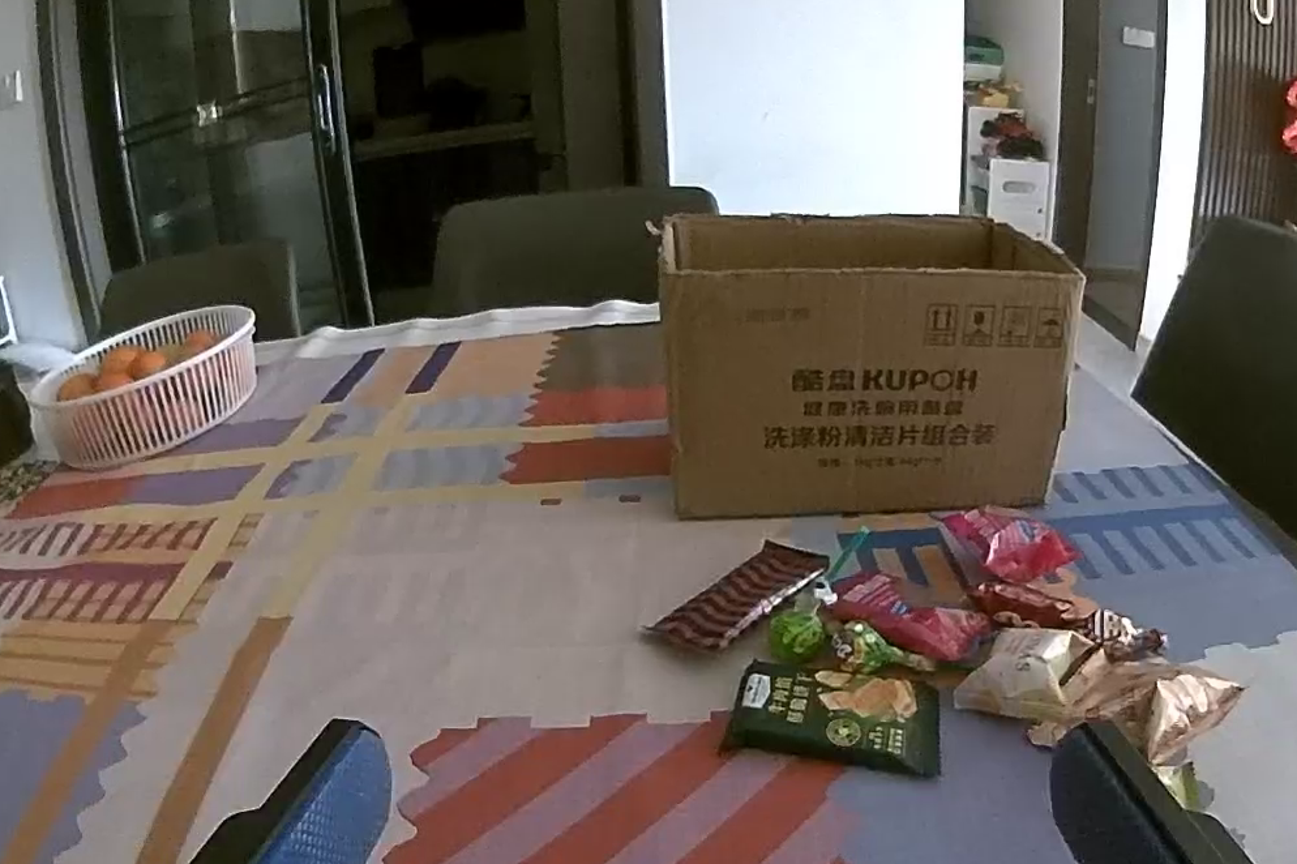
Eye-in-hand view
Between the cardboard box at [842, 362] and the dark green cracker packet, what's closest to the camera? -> dark green cracker packet
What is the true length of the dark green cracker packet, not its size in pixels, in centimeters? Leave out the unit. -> 8.5
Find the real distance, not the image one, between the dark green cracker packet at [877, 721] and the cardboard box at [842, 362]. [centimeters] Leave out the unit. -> 19.3
